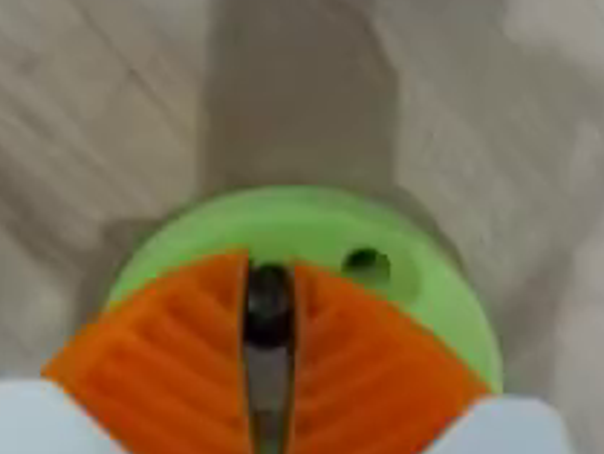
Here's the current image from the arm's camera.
Estimate depth: pixel 197,50. I need it in mm. A rough figure will do. Digits only.
=> 214
Estimate depth: the spot at 270,310. I need it in mm. A rough figure will do. Digits only.
=> 189
distance from camera to pixel 264,122 in mm? A rough figure will do. Digits only.
=> 220
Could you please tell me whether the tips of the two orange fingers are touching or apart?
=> Slightly apart
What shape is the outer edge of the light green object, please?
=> Round
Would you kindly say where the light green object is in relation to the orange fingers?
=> Underneath them
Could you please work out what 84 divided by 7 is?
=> 12
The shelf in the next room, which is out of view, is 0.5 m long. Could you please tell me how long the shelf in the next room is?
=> 0.5 m
